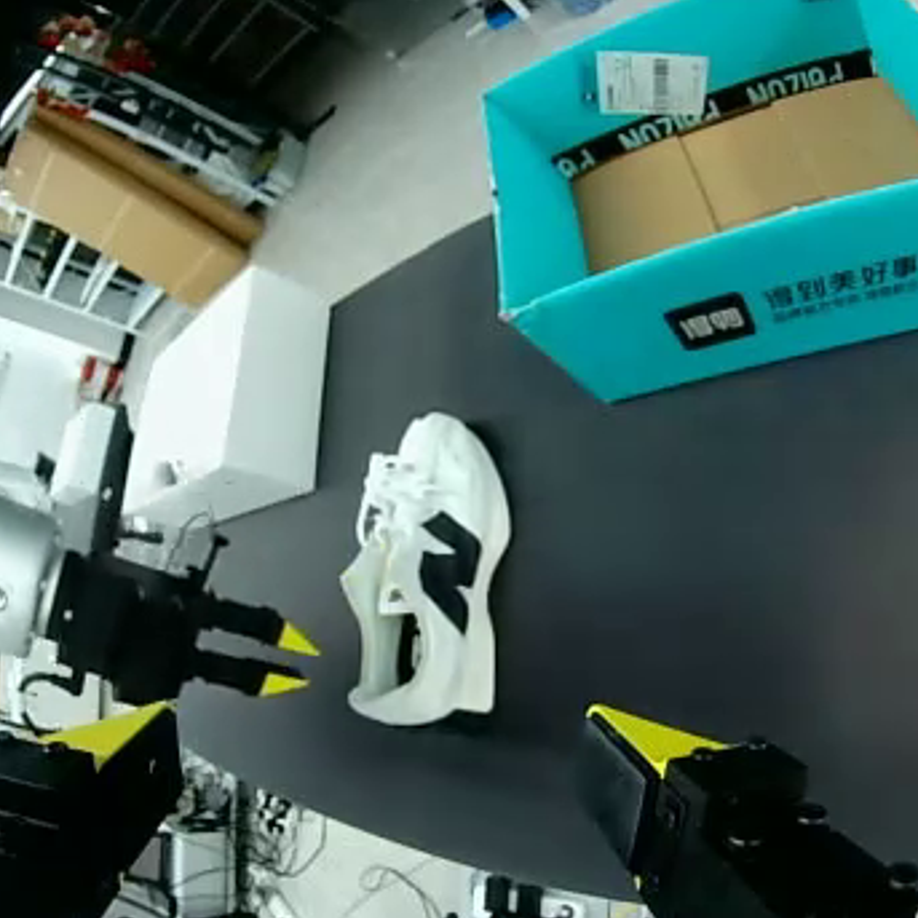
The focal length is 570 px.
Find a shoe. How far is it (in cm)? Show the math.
Position in the image: (437, 515)
Endpoints: (350, 562), (491, 576)
Size in pixels = sqrt((491 - 350)^2 + (576 - 562)^2) = 142 px
Actual size ≈ 12.3 cm
Depth = focal length * actual size / size in pixels = 570 * 12.3 / 142 = 49.4 cm
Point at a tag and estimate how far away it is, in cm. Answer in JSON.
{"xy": [638, 84], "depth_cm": 37.1}
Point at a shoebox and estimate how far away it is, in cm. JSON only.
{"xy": [817, 186], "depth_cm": 31.3}
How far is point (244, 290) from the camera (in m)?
0.74
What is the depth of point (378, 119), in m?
2.54
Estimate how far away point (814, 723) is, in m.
0.28
